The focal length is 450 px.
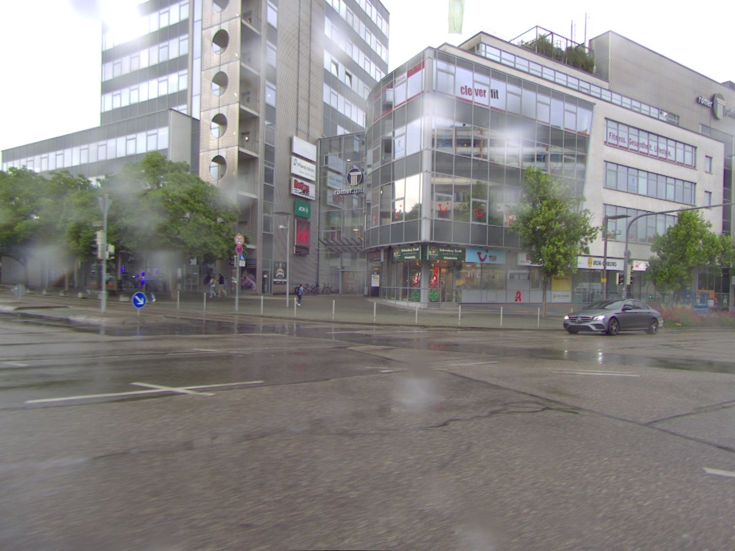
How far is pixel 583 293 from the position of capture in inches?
1646

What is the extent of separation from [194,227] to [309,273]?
1889 cm

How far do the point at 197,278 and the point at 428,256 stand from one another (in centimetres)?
2293

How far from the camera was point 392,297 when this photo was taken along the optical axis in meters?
34.5

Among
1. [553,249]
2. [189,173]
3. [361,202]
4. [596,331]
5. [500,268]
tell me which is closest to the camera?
[596,331]

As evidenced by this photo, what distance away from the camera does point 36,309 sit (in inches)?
714

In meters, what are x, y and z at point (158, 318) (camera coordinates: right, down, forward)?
(-8.00, 1.60, 16.91)

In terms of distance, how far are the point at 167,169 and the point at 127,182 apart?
2.95 m

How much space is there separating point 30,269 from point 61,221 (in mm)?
21996

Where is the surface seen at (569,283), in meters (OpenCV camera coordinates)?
(17.51, 0.73, 40.26)

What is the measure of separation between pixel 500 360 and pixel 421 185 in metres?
21.2

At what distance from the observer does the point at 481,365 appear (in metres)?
8.62

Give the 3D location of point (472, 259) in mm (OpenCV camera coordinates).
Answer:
(7976, -1192, 34747)

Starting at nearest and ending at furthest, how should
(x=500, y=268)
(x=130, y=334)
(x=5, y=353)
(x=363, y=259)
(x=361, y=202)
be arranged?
(x=5, y=353), (x=130, y=334), (x=500, y=268), (x=361, y=202), (x=363, y=259)

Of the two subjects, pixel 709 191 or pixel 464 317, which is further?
pixel 709 191

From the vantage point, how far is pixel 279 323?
140ft

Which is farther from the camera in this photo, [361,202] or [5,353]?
[361,202]

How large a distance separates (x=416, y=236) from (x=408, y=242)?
1.32m

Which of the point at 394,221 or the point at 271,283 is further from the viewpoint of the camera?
the point at 271,283

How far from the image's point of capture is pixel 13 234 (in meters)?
42.6

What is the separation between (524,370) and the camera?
320 inches

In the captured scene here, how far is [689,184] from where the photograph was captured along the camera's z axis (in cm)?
4799

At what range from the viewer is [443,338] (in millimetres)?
13423
